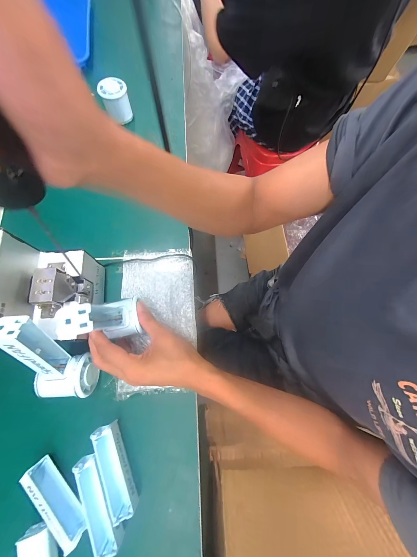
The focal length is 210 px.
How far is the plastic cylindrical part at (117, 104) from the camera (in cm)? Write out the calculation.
Endpoints: (106, 77), (128, 123)
Real span: about 10.8 cm
Apparent span = sqrt((128 - 106)^2 + (123 - 77)^2) = 51 px
Distance = focal length * real span / apparent span = 210 * 10.8 / 51 = 44.5 cm
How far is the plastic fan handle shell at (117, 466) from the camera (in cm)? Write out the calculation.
Endpoints: (103, 426), (127, 520)
Real span: about 12.6 cm
Apparent span = sqrt((127 - 103)^2 + (520 - 426)^2) = 97 px
Distance = focal length * real span / apparent span = 210 * 12.6 / 97 = 27.3 cm
